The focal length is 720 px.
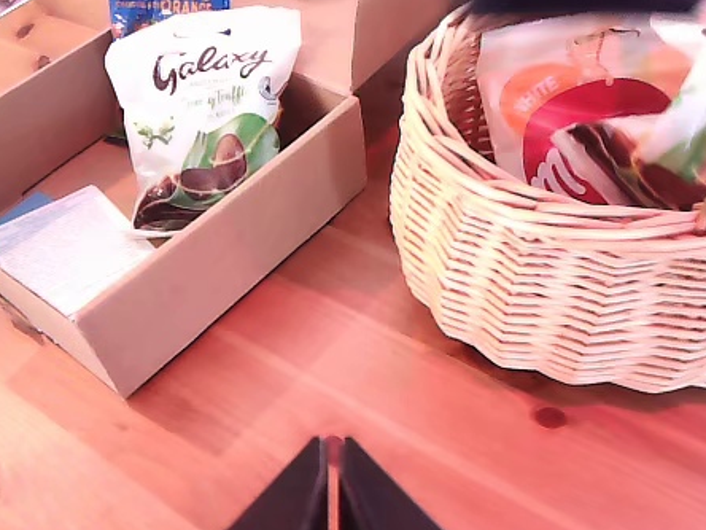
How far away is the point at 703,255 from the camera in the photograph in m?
0.253

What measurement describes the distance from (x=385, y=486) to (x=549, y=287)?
0.196m

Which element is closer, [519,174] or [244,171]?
[519,174]

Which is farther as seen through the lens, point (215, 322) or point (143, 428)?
point (215, 322)

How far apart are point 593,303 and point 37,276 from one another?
0.322m

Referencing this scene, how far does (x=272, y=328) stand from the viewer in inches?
15.48

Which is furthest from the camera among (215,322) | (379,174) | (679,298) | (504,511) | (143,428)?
(379,174)

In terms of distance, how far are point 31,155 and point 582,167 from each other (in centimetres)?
35.1

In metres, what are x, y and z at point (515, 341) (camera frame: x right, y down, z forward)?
(0.073, 0.034, 0.323)

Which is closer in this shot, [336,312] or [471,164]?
[471,164]

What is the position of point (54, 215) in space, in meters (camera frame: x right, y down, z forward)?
(-0.196, -0.032, 0.469)

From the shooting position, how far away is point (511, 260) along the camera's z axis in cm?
28.7

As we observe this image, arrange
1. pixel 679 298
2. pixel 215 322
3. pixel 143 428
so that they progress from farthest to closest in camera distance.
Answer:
pixel 215 322, pixel 143 428, pixel 679 298

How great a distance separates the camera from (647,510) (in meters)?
0.305

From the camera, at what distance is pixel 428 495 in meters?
0.319

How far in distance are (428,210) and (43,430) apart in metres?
0.228

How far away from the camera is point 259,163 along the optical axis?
1.378 feet

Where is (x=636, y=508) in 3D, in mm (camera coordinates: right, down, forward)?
(120, 103, 306)

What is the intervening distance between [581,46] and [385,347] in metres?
0.171

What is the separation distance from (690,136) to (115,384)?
277 mm

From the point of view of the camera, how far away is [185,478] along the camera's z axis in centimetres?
33.8

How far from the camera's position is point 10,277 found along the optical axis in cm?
35.5

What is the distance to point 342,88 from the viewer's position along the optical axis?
0.419m
